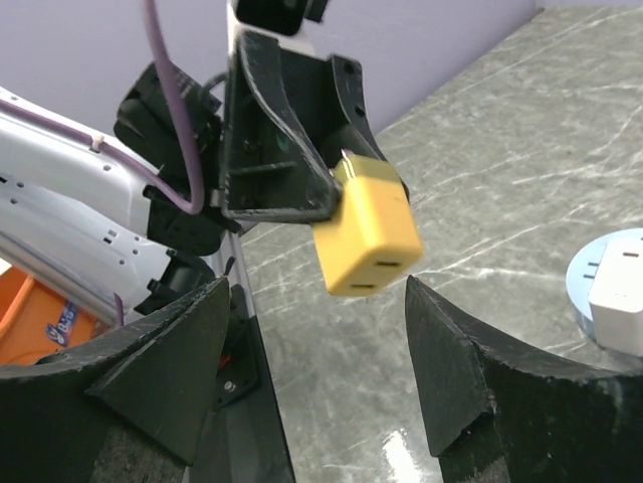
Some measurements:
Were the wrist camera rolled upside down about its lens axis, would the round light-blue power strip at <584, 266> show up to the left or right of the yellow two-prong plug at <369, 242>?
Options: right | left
left
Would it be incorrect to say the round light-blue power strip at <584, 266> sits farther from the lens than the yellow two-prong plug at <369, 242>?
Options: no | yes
no
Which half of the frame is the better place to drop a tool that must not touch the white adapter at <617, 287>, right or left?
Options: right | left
left
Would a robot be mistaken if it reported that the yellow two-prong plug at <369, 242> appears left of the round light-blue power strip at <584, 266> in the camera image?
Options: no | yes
no
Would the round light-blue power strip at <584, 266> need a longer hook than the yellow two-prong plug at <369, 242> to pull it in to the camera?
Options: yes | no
yes
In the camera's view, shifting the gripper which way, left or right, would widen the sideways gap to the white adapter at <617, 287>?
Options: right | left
left
